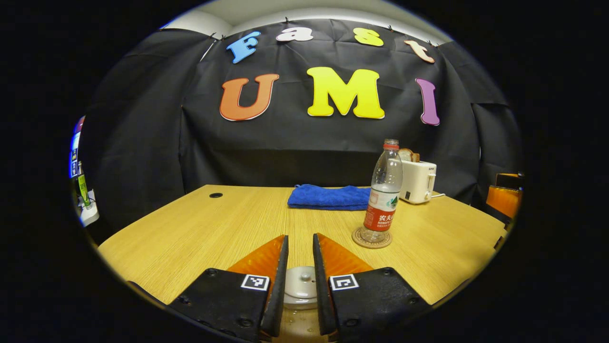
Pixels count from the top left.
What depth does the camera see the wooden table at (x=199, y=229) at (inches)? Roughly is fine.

11

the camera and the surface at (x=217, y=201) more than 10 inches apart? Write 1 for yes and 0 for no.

1

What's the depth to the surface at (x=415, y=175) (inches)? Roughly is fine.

15

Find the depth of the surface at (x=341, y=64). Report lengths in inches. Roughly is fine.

21

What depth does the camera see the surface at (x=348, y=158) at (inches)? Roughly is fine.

24

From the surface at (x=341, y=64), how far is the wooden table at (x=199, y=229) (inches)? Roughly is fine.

35

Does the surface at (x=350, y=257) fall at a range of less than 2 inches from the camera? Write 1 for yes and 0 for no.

0

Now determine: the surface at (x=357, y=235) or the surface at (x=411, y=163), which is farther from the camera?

surface at (x=411, y=163)

